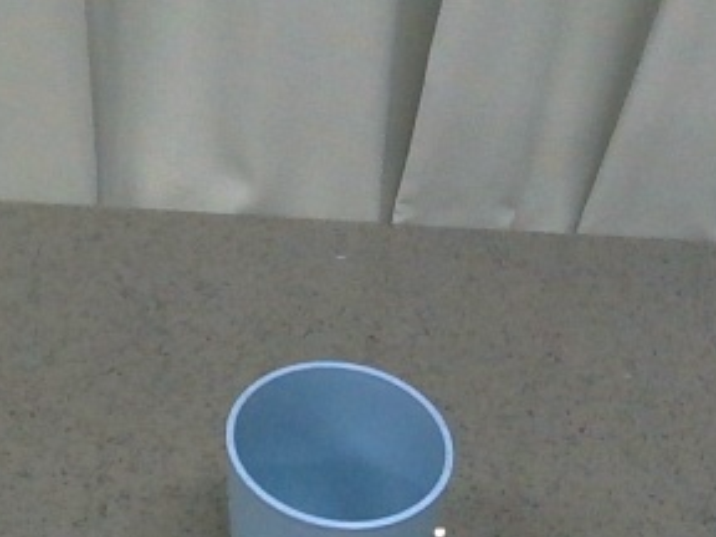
1. What's the distance from my viewpoint to the spot at pixel 272,473 (cm)?
about 38.7 centimeters
2. Which sits in front relative to the camera, the spot at pixel 118,376 or the spot at pixel 374,530?
the spot at pixel 374,530
3. For this photo, is the spot at pixel 195,123 or the spot at pixel 294,495 closer to the camera?
the spot at pixel 294,495
4. Less than 70 centimeters from the camera: is that where the spot at pixel 137,466 is? Return a boolean.
true
